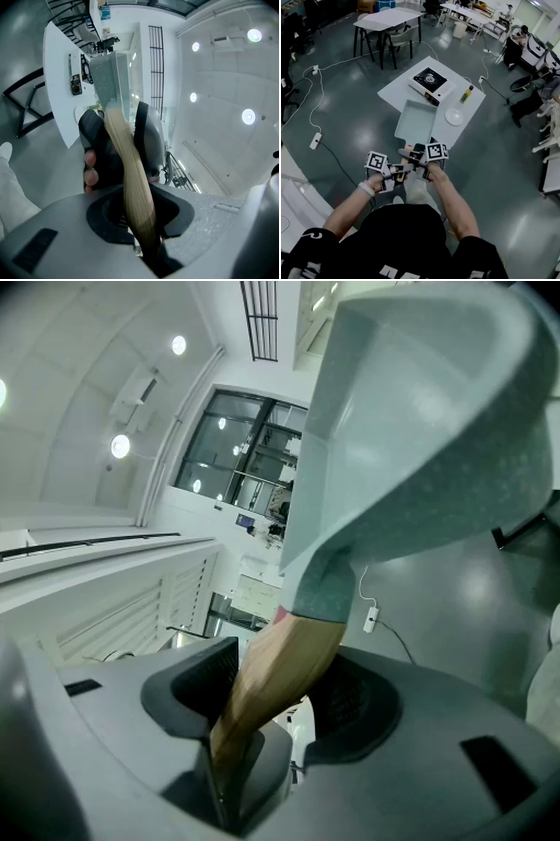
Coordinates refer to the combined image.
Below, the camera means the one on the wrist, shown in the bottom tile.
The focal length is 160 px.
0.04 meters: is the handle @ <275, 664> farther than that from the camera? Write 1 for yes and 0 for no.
1
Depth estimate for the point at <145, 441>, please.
293.7 centimeters
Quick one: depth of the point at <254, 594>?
375.8 centimeters
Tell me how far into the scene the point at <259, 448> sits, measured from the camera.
382.6 centimeters
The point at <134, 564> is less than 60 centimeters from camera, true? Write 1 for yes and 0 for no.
0
